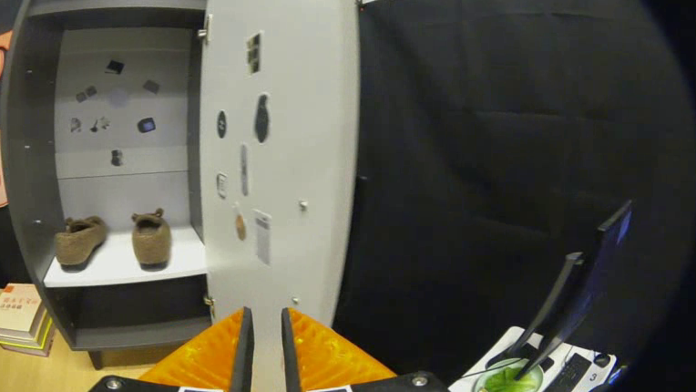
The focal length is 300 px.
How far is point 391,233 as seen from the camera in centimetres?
117.1

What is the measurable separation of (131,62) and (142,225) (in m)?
0.494

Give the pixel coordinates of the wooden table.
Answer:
(40,390)

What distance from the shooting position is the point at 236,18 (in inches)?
10.02

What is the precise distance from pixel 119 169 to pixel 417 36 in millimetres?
1130

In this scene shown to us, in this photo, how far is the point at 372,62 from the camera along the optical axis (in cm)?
111.6

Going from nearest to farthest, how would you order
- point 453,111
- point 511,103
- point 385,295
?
point 511,103
point 453,111
point 385,295

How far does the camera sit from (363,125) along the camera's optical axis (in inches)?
47.38

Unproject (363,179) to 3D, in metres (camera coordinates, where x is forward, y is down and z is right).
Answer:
(1.243, -0.079, 0.068)

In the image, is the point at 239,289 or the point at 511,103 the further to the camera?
the point at 511,103

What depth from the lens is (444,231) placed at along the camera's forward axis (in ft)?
3.299

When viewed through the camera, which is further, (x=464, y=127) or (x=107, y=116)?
(x=464, y=127)

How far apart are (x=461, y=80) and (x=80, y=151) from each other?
1162mm

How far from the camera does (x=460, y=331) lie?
0.932 meters

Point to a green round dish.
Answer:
[506, 386]

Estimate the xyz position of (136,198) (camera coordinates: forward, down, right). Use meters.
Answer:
(0.634, 0.011, -0.543)

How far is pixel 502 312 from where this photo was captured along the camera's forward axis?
82.1 cm

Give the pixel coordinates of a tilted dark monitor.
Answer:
(578, 283)

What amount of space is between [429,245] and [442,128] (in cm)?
46.8

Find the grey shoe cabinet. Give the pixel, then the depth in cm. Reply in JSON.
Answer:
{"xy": [33, 149], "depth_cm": 32.8}

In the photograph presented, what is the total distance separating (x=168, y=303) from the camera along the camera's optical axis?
0.589m

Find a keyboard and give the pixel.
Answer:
[564, 386]
